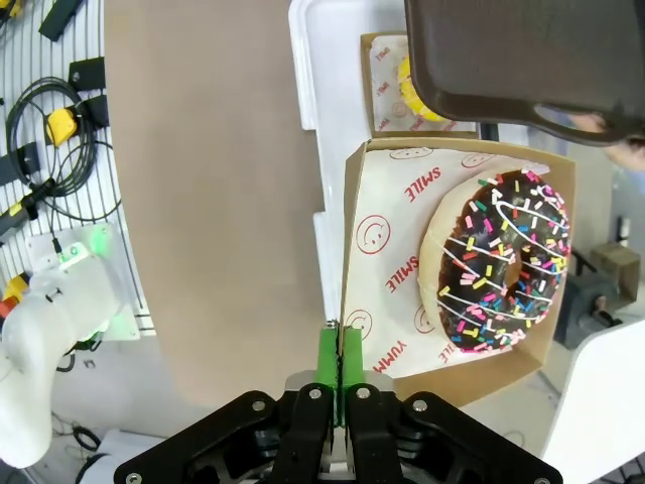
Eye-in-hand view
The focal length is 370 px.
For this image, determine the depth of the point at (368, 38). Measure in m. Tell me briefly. I'd say 0.377 m.
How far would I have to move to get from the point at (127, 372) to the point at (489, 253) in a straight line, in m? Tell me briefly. Somewhere around 1.902 m.
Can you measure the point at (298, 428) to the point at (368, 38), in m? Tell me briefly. Looks like 0.414 m.
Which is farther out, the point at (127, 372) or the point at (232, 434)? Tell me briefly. It's the point at (127, 372).
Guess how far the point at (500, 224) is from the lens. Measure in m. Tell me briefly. Roughly 0.161 m from the viewpoint.
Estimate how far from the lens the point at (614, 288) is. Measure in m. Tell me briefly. Looks like 1.141 m.
